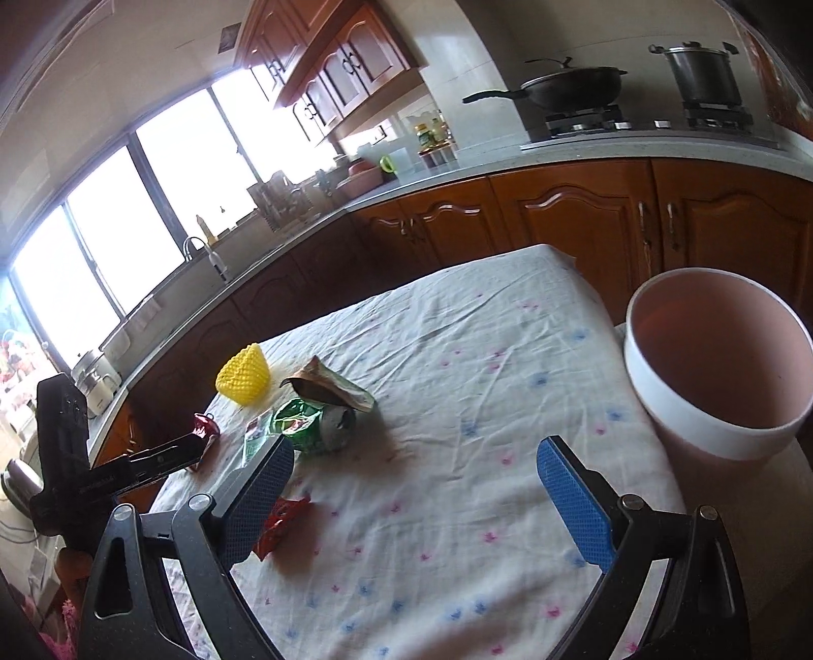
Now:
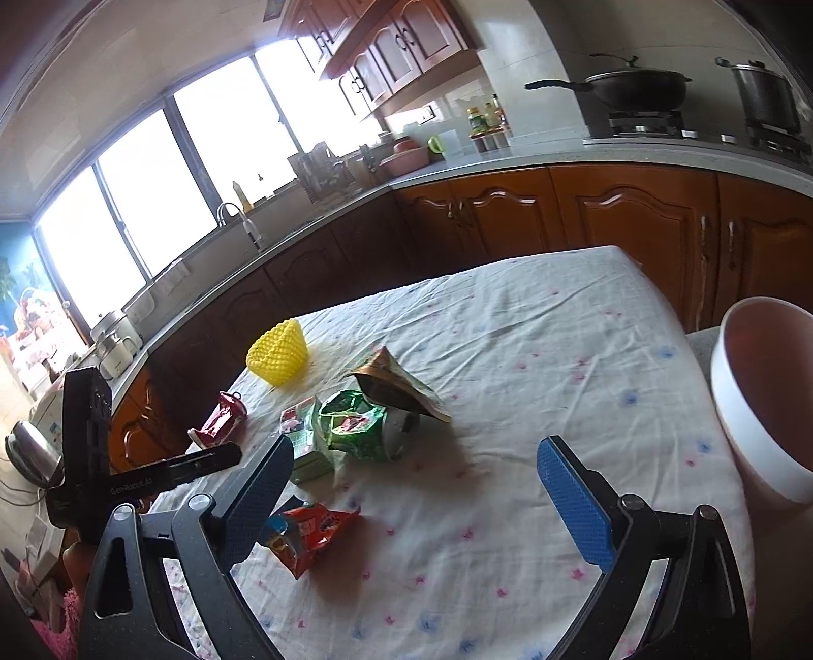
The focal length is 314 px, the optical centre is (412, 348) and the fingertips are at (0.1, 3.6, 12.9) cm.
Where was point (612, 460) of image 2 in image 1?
[521, 436]
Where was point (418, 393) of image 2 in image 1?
[341, 390]
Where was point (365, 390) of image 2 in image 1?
[299, 392]
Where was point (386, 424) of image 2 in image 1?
[323, 421]
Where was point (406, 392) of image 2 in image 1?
[330, 390]
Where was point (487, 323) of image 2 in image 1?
[419, 330]
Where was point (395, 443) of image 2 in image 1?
[333, 438]
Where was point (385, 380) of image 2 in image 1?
[311, 380]
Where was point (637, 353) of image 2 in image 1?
[550, 339]
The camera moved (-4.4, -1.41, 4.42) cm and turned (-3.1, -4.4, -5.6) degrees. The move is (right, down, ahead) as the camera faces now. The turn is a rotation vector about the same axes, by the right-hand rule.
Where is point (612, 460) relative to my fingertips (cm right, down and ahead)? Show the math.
Match in image 1: (521, 436)
Lens distortion: too large to triangulate
Depth ≈ 17.1 cm
Right of the camera ≈ 13.6 cm
Down from the camera ≈ 7.6 cm
From the fingertips = (right, down, depth) − fingertips = (13.6, 7.6, 17.1) − (0.1, 3.6, 12.9) = (13.5, 4.0, 4.2) cm
Would the fingertips close on that exact spot? no
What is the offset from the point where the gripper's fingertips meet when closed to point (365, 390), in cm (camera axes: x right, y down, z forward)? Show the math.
Match in image 1: (299, 392)
Lens distortion: too large to triangulate
Depth ≈ 19.6 cm
Right of the camera = (x − centre x) × depth ÷ focal length = (365 − 412) × 19.6 ÷ 314 = -2.9 cm
Down from the camera = (y − centre y) × depth ÷ focal length = (390 − 348) × 19.6 ÷ 314 = 2.6 cm
From the fingertips = (right, down, depth) − fingertips = (-2.9, 2.6, 19.6) − (0.1, 3.6, 12.9) = (-3.0, -1.0, 6.7) cm
Would the fingertips close on that exact spot? no
